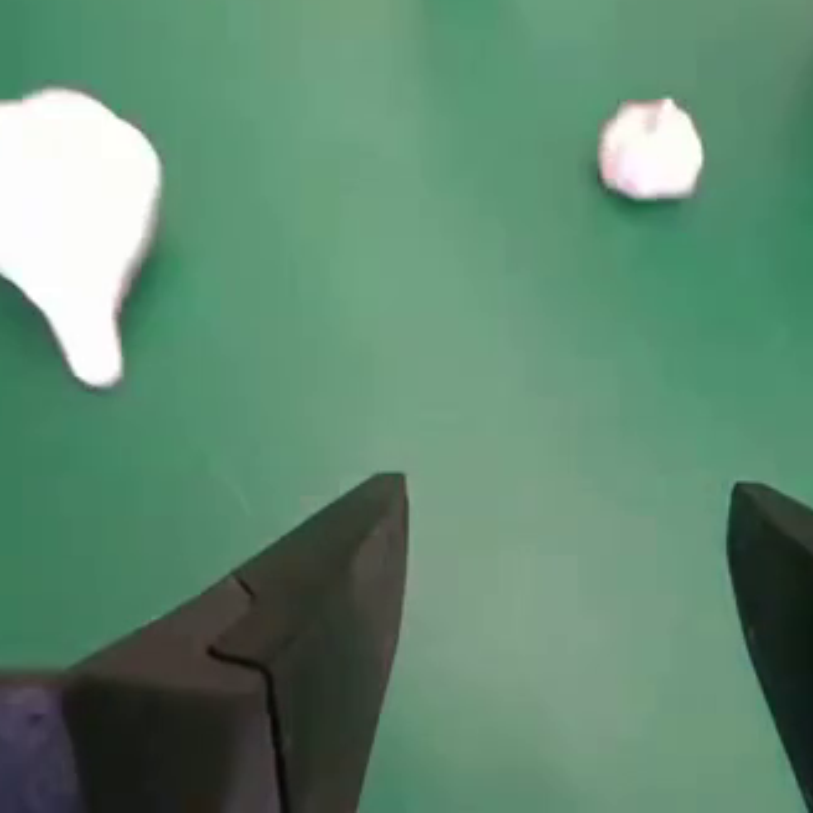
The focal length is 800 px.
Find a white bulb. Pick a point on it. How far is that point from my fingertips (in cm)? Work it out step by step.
Where the fingertips would meet: pixel (577, 507), depth ≈ 10.9 cm
White bulb: pixel (38, 172), depth ≈ 21.6 cm
Forward = object depth - fingertip depth = 21.6 - 10.9 = 10.7 cm
Right of the fingertips ≈ -13.5 cm
Down from the fingertips ≈ -7.2 cm
Total distance = √(forward² + right² + down²) = √(10.7² + (-13.5)² + (-7.2)²) = 18.7 cm
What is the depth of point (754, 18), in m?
0.342
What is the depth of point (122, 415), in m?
0.225
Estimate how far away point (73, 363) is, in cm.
22.4
